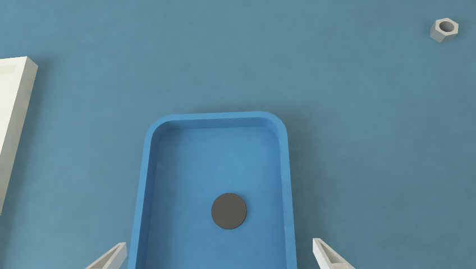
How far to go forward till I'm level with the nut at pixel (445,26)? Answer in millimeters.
around 97 millimeters
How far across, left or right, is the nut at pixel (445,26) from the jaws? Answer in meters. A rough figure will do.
0.17 meters right
